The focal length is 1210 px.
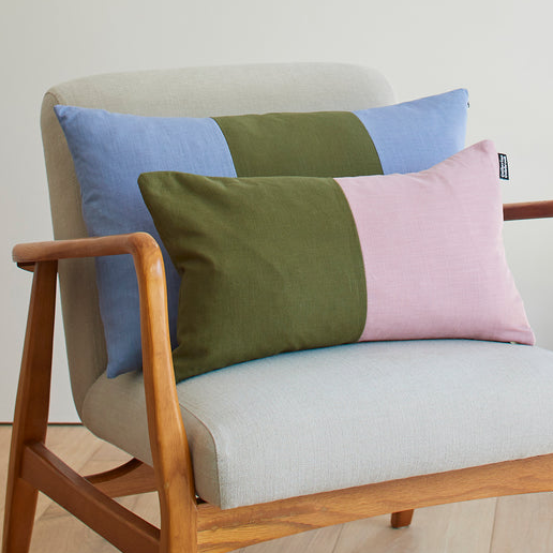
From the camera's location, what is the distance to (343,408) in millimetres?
1435

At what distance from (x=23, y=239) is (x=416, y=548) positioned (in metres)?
1.20

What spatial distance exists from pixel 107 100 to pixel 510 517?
1040 millimetres

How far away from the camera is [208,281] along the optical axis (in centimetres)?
155

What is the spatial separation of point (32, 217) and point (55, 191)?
0.89 metres

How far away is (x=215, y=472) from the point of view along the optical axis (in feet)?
4.50

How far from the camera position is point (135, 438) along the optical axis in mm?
1560

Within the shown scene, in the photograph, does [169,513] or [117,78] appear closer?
[169,513]

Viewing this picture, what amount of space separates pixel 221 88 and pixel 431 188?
44 centimetres

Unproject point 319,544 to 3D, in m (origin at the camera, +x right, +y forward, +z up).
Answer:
(0.08, 2.09, -0.47)

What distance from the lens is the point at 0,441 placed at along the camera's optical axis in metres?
2.73

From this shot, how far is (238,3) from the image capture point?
2.62 meters

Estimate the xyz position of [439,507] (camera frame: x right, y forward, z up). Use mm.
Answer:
(306, 2240, -433)

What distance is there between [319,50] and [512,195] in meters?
0.52

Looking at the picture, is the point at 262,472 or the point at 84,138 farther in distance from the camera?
the point at 84,138

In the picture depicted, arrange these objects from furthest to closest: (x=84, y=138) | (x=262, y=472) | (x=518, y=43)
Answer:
(x=518, y=43) → (x=84, y=138) → (x=262, y=472)

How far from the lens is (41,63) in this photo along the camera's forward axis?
269 centimetres

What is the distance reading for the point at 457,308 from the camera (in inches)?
65.0

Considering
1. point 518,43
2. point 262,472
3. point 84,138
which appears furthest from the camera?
point 518,43

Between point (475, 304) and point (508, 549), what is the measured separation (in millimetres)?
587

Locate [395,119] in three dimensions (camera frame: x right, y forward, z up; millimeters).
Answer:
(185, 1863, 242)

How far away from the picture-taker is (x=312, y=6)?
261cm

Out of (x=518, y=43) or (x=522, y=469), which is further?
(x=518, y=43)
